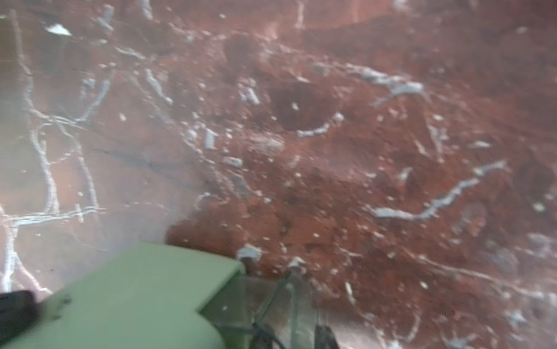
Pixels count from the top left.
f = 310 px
- Which of these two is further from the camera: the point at column 316, row 52, the point at column 266, row 220? Return JSON.
- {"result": "point at column 266, row 220"}
- Does the gap between the lens and the point at column 515, row 78 exceed 2 in? Return JSON.
- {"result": true}
- how far away is the point at column 195, row 319 from the camera in this shot
In inches, please. Return JSON.
- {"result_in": 3.5}
- Camera distance of the point at column 327, row 138? In inches, please. Return JSON.
- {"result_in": 3.8}
